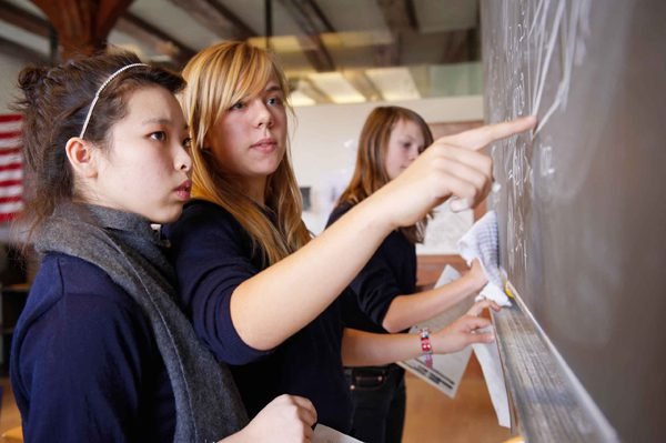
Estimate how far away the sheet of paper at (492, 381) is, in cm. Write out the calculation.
Opposite edges: (484, 343), (507, 428)
Actual span ≈ 23.2 cm
Apparent span = √((507 − 484)² + (428 − 343)²) = 88 px
Focal length ≈ 680 px
Distance = focal length × actual span ÷ apparent span = 680 × 23.2 ÷ 88 = 179.3 cm
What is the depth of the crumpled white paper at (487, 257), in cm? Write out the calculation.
Opposite edges: (488, 211), (505, 306)
Actual span ≈ 23.0 cm
Apparent span = √((505 − 488)² + (306 − 211)²) = 97 px
Distance = focal length × actual span ÷ apparent span = 680 × 23.0 ÷ 97 = 161.2 cm
